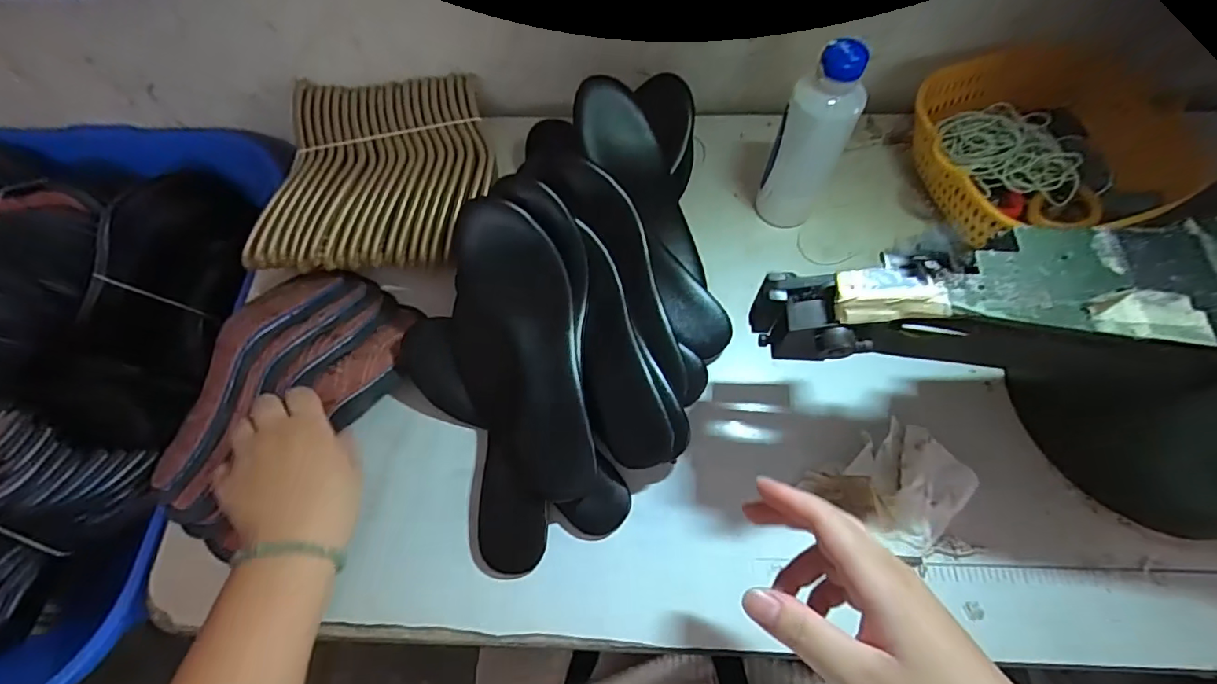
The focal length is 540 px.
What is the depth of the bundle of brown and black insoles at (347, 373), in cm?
46.6
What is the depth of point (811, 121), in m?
0.443
